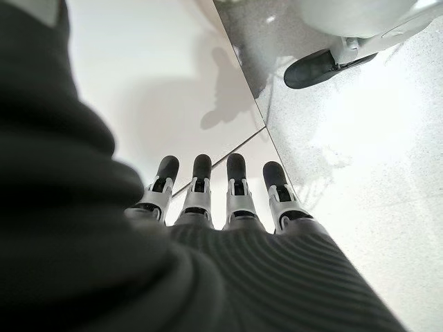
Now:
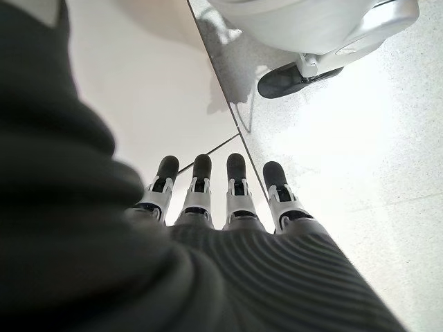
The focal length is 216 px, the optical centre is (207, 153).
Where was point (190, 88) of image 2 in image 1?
[216, 81]
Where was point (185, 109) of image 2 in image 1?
[212, 103]
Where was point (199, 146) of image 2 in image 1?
[227, 139]
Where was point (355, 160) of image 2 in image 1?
[392, 151]
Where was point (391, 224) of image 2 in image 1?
[432, 218]
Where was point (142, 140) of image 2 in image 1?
[177, 134]
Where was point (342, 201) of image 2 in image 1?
[377, 194]
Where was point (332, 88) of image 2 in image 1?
[366, 75]
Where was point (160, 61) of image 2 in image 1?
[187, 55]
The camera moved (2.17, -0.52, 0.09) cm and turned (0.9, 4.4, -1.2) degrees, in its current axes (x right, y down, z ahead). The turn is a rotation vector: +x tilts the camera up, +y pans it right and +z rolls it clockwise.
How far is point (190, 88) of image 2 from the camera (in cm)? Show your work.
In image 1: (216, 81)
Lens distortion: small
Without the rotation = (216, 81) rotated by (-0.9, -4.4, 1.2) degrees = (201, 85)
Disparity in x = 201 − 190 = 11 px
Pixels from centre = 201 − 207 = -6 px
Depth = (focal length × move right − pixels from centre × move ahead) / disparity = (216 × 2.17 − (-6) × 0.09) / 11 = (468.72 − (-0.54)) / 11 = 469.26 / 11 = 42.7 cm
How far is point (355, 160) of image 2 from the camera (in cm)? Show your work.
In image 1: (392, 151)
Lens distortion: too large to triangulate
Depth by eye ≈ 52.4 cm
